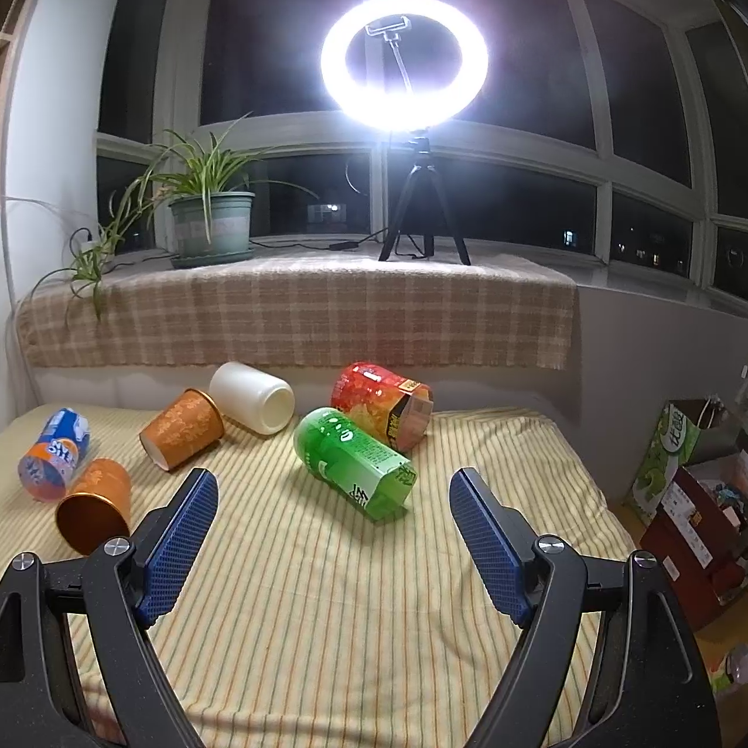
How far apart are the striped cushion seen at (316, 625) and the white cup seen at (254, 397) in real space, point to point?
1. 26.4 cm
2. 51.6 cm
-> 1.
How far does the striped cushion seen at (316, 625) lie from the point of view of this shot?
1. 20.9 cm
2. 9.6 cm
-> 1.
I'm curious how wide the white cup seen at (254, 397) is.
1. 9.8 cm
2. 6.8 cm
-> 2.
